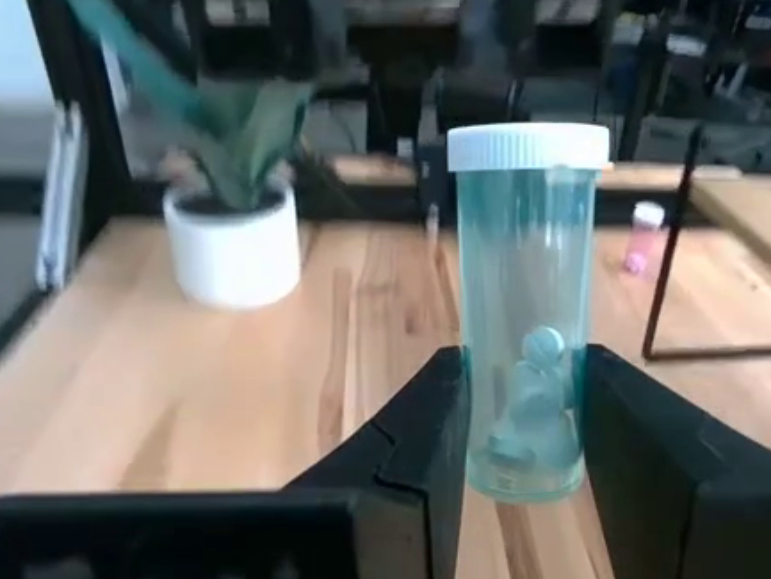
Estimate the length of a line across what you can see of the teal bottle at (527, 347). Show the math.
True size ≈ 6.5 cm
Edges: (527, 123), (527, 501)
Apparent size = 501 - 123 = 378 px
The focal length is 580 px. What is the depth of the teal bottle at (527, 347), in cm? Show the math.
Distance from the camera = focal length · true size / apparent size = 580 · 6.5 / 378 = 10.0 cm
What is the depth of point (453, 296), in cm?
49.9
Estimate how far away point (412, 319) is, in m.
0.463
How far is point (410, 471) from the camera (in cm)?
6.2
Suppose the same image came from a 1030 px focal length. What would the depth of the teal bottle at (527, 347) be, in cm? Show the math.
Distance from the camera = focal length · true size / apparent size = 1030 · 6.5 / 378 = 17.7 cm
